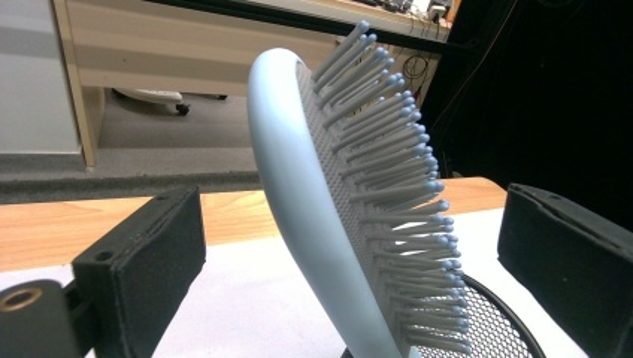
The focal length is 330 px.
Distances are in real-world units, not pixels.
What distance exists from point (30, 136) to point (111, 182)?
0.918 ft

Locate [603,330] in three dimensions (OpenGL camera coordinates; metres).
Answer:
(0.059, -0.031, -0.066)

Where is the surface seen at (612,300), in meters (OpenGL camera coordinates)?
(0.059, -0.024, -0.064)

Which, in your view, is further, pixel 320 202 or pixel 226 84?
pixel 226 84

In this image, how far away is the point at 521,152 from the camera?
51.28 inches

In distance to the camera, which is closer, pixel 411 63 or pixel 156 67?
pixel 156 67

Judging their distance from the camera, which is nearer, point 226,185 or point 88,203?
point 88,203

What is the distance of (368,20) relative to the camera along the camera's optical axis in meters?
1.279

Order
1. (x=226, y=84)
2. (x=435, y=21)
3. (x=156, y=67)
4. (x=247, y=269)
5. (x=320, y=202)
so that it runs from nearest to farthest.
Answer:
(x=320, y=202)
(x=247, y=269)
(x=156, y=67)
(x=226, y=84)
(x=435, y=21)

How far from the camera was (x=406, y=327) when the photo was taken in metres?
0.079

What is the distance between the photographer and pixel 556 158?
3.870 feet

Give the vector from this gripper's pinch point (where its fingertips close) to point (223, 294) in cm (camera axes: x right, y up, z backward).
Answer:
(-8.1, -8.0, -13.1)

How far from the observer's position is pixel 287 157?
66 mm

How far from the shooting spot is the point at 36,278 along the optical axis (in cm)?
21.9

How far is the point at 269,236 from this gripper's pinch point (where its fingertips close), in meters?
0.231

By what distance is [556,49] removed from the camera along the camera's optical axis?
1167 mm

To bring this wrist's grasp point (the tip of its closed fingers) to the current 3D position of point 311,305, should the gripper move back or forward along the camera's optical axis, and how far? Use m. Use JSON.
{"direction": "forward", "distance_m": 0.142}

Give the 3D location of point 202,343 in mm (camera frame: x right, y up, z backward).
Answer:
(-76, -109, -212)

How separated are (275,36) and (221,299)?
3.797 feet

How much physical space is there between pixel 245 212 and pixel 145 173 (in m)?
1.107

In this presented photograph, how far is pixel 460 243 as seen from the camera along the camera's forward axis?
1.197ft

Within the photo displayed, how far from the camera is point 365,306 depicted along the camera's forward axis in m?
0.074

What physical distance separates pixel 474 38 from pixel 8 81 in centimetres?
154.5

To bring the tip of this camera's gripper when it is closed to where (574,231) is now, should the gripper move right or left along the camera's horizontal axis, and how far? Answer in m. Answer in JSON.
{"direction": "right", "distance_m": 0.047}

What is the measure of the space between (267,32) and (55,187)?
92.4cm

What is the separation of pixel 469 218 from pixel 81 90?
1.256 m

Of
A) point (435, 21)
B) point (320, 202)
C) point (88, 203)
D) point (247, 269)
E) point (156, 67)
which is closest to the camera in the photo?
point (320, 202)
